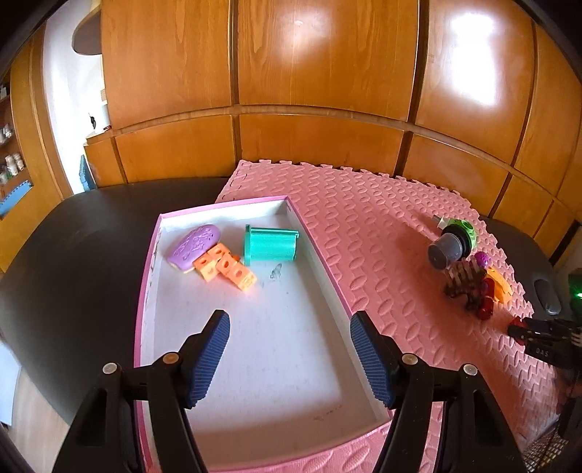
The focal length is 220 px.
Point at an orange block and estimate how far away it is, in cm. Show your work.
Position in the image: (204, 265)
Edges: (199, 257), (215, 276)
Apparent size = sqrt((215 - 199)**2 + (276 - 257)**2) = 25 px
True size ~ 2.7 cm
Depth = focal length * true size / apparent size = 220 * 2.7 / 25 = 23.8 cm
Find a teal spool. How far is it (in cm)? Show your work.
Position in the image: (263, 243)
Edges: (244, 245), (295, 250)
Apparent size = sqrt((295 - 244)**2 + (250 - 245)**2) = 51 px
True size ~ 5.6 cm
Depth = focal length * true size / apparent size = 220 * 5.6 / 51 = 24.2 cm
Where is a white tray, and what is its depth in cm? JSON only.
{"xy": [290, 391], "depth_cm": 15.9}
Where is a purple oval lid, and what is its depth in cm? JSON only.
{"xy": [203, 237], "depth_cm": 24.2}
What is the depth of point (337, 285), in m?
0.207
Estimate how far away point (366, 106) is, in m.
0.364
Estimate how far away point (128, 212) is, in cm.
38.9
